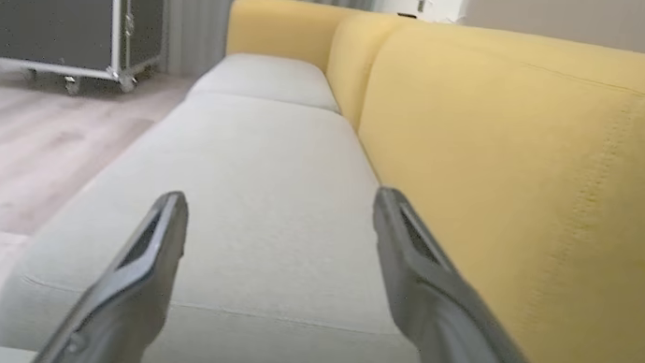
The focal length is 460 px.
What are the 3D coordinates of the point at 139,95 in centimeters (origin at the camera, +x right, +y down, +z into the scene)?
(-107.3, -50.2, 259.9)

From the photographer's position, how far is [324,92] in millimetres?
1835

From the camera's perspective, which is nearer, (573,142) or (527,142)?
(573,142)

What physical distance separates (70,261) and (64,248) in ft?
0.098

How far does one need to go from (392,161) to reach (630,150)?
613 millimetres

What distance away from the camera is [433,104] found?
2.838 feet

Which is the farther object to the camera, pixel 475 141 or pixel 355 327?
pixel 475 141

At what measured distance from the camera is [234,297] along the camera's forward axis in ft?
1.782

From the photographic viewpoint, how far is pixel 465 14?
1666 millimetres

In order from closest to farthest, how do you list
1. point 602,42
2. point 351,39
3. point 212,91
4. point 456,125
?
1. point 456,125
2. point 602,42
3. point 212,91
4. point 351,39

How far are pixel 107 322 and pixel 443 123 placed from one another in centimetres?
77.2

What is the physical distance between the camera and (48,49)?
7.443 feet

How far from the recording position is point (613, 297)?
484 mm

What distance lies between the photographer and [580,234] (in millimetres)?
477

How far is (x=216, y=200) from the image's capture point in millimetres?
712

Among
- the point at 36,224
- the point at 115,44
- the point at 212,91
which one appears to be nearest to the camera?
the point at 36,224

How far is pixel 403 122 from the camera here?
3.412ft

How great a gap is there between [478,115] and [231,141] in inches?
20.76

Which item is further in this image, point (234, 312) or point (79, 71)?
point (79, 71)

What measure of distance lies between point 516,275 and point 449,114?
329 mm

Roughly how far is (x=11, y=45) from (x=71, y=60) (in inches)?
12.64

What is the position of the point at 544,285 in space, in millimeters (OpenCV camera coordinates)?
(229, 108, 505)

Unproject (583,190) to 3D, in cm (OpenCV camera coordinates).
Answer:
(25.3, 0.8, 47.4)
